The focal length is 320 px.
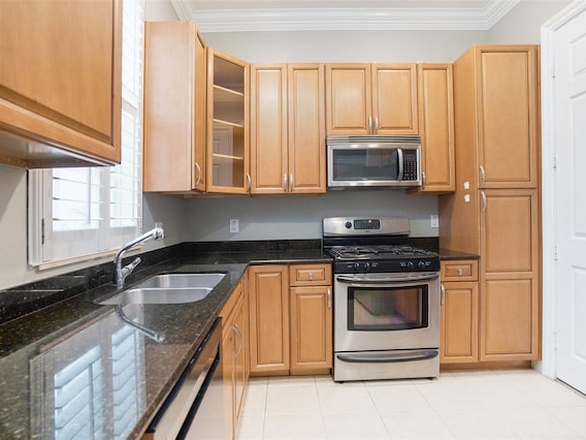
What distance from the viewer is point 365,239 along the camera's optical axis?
112 inches

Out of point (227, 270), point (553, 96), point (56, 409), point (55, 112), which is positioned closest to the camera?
point (56, 409)

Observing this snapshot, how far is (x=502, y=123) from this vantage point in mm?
2343

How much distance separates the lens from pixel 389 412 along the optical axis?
1.92 m

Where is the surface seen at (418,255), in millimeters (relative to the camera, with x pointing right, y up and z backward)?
(909, -258, -2300)

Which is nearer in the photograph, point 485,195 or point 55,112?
point 55,112

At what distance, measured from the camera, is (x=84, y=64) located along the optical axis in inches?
32.0

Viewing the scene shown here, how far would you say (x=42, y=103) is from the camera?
2.22 feet

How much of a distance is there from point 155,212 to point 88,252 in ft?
2.58

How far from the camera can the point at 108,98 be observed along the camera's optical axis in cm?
93

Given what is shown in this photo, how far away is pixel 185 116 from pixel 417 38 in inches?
89.1

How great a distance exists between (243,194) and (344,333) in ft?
4.21

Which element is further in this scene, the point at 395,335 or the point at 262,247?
the point at 262,247

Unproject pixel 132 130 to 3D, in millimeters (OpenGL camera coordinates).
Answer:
(-931, 518, -1845)

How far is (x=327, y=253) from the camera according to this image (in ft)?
8.54

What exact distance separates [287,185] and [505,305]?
186 centimetres

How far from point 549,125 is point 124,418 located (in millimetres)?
2894

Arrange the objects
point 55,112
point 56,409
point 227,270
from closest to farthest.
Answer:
point 56,409 → point 55,112 → point 227,270

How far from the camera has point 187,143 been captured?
1991 mm

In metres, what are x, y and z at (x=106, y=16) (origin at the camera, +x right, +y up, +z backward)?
(-0.53, 0.58, -0.91)

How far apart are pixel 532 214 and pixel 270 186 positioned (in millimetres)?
1965

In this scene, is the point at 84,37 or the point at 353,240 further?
the point at 353,240

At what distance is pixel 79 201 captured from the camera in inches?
53.3
